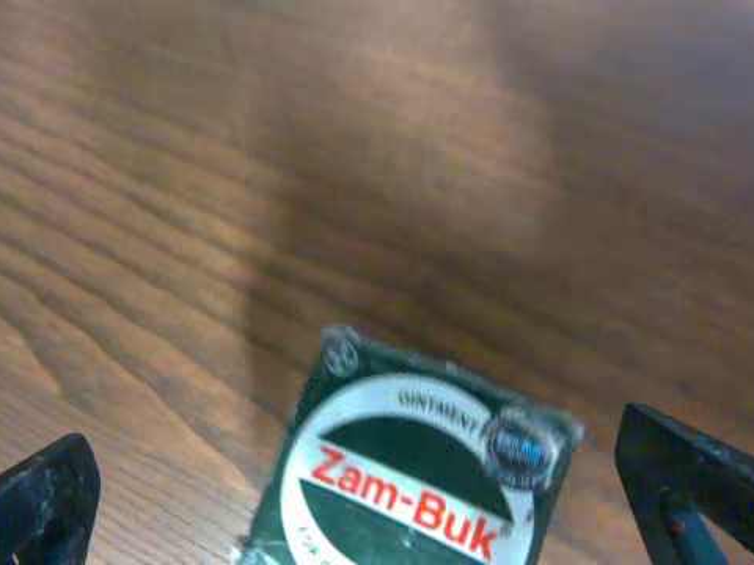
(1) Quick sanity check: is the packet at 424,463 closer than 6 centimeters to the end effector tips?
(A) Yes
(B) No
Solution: (A) Yes
